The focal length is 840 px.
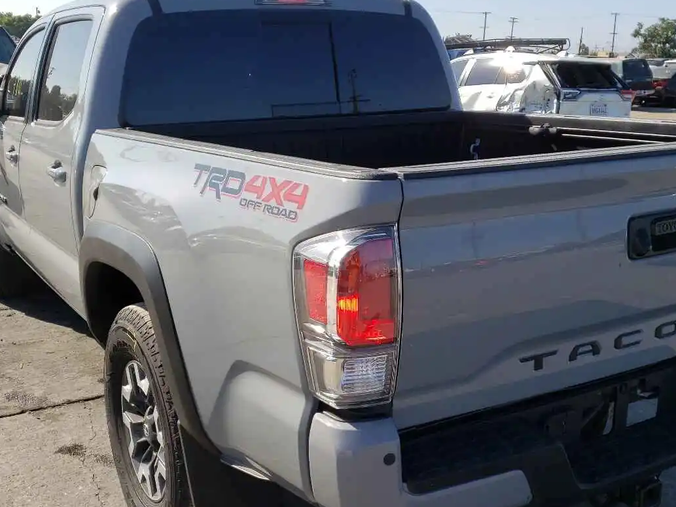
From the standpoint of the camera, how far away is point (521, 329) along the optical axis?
7.48 ft

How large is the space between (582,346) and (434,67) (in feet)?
7.91

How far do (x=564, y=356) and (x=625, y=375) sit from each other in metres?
0.32

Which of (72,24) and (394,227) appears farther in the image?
(72,24)

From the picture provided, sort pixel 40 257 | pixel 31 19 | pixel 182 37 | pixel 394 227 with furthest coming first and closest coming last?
pixel 31 19 > pixel 40 257 > pixel 182 37 > pixel 394 227

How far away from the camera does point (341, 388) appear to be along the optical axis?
2077 millimetres

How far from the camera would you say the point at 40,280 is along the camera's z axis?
6606 mm

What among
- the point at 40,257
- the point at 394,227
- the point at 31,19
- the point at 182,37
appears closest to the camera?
the point at 394,227

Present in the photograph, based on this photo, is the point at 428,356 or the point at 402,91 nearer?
the point at 428,356

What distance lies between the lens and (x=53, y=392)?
4.80 m

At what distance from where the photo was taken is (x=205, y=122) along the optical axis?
3.83 metres

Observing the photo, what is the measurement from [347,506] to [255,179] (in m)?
0.92

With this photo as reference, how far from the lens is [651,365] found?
8.72 feet

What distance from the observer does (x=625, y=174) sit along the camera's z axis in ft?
7.67

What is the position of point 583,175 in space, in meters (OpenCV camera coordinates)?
(0.67, -0.21, 2.27)

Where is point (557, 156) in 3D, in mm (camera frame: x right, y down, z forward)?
(610, -268, 2319)

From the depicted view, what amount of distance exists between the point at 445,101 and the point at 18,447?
278 cm

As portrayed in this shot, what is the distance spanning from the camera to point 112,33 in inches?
146

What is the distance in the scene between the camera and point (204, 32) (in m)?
3.83

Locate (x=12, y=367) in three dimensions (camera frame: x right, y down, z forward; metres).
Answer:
(-1.96, 0.69, 5.16)

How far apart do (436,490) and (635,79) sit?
24897 millimetres

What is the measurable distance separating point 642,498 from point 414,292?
1.33 m
